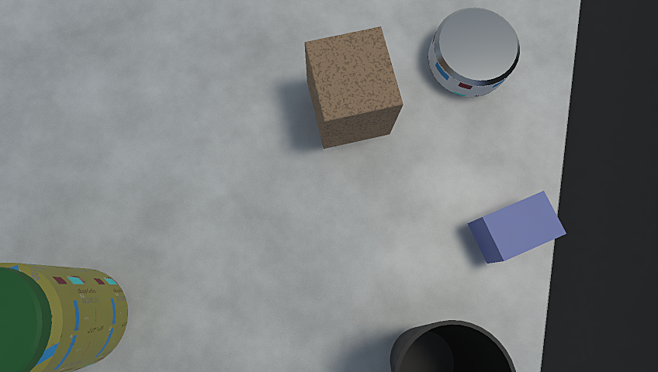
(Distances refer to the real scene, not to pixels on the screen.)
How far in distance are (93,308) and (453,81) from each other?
14.83 inches

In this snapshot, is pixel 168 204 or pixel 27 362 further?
pixel 168 204

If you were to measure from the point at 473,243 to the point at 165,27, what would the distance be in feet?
1.267

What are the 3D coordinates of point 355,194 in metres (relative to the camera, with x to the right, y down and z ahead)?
(0.026, 0.008, 0.460)

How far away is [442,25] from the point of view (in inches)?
18.23

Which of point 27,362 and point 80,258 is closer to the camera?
point 27,362

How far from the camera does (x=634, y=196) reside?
0.902m

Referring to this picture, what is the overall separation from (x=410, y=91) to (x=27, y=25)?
40.8 centimetres

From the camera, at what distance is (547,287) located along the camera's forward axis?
0.444 metres

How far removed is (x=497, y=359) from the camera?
1.122ft

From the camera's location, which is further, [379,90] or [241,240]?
[241,240]

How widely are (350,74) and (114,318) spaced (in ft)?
0.948

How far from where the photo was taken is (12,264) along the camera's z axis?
325 millimetres

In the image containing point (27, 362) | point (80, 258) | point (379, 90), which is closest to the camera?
point (27, 362)

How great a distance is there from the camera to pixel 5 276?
305mm

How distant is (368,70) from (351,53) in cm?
2.1

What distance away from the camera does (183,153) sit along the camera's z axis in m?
0.466

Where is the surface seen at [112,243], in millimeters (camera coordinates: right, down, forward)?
(-206, 55, 446)

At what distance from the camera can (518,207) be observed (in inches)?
16.39

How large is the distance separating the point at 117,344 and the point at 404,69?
383 mm

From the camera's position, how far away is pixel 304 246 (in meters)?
0.448

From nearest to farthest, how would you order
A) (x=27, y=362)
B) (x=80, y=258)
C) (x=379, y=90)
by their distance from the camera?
1. (x=27, y=362)
2. (x=379, y=90)
3. (x=80, y=258)

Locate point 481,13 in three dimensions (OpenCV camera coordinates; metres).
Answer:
(0.151, -0.172, 0.465)
